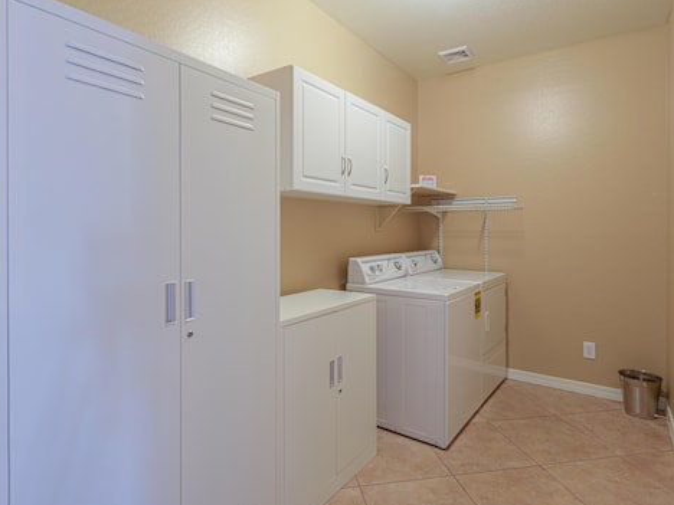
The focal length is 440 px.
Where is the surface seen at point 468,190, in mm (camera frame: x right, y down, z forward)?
(1105, -531, 3773)

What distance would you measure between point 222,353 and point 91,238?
23.6 inches

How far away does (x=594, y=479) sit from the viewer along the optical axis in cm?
232

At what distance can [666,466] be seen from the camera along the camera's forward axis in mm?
2455

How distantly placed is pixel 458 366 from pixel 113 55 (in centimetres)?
235

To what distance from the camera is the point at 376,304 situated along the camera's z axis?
106 inches

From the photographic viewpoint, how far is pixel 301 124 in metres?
2.07

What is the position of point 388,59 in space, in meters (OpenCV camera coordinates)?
(0.40, -1.55, 3.49)

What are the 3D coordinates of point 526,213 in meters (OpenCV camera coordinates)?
(1.48, -0.31, 3.56)

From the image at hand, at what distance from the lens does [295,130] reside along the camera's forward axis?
6.67 ft

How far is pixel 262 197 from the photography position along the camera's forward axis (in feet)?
5.41

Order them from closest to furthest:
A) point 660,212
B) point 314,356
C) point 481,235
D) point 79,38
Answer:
point 79,38 < point 314,356 < point 660,212 < point 481,235

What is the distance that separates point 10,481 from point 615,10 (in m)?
3.73

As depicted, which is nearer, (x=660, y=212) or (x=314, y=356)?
(x=314, y=356)

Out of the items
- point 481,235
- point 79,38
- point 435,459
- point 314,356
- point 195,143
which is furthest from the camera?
point 481,235

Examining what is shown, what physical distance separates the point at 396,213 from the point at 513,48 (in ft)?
4.94

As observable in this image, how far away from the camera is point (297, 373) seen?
1870 mm

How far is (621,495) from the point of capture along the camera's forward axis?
219cm

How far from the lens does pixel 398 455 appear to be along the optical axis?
98.3 inches

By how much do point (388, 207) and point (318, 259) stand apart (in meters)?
0.92

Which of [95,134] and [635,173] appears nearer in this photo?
[95,134]

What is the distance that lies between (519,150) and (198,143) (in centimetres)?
290

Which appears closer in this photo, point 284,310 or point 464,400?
point 284,310
